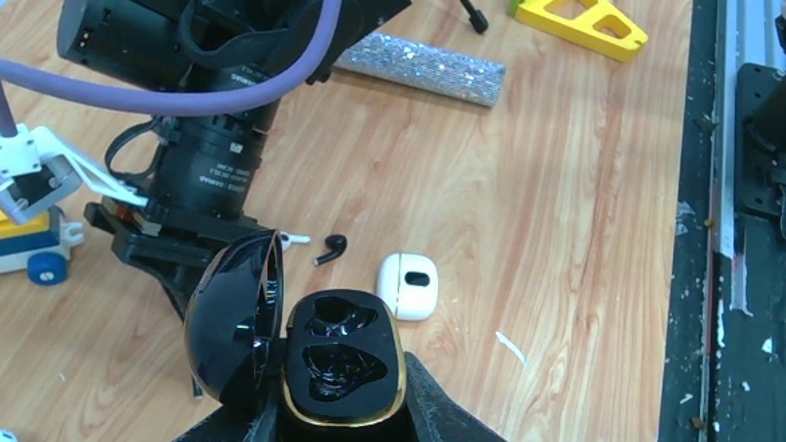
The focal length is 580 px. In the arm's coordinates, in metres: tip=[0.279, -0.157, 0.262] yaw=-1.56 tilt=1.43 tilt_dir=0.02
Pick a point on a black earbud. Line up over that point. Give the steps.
Black earbud: at (337, 242)
Where the gripper would land: (344, 362)
Error right in the picture ≈ -0.013 m
Error up in the picture ≈ 0.211 m
Picture right, in the arm's axes = (cos(yaw), sin(yaw)) = (cos(-1.56), sin(-1.56)) = (0.011, -1.000)
Picture up, in the arm's axes = (-sin(yaw), cos(yaw)) = (1.000, 0.011)
Move = error right · picture right + error up · picture up = -0.013 · (0.011, -1.000) + 0.211 · (1.000, 0.011) = (0.211, 0.015) m
New position = tip + move = (0.279, -0.157) + (0.211, 0.015) = (0.490, -0.142) m
Length of the move = √(0.211² + 0.015²) = 0.212 m
Lined up before moving (within 0.02 m)? 0.212 ≥ 0.02, so no
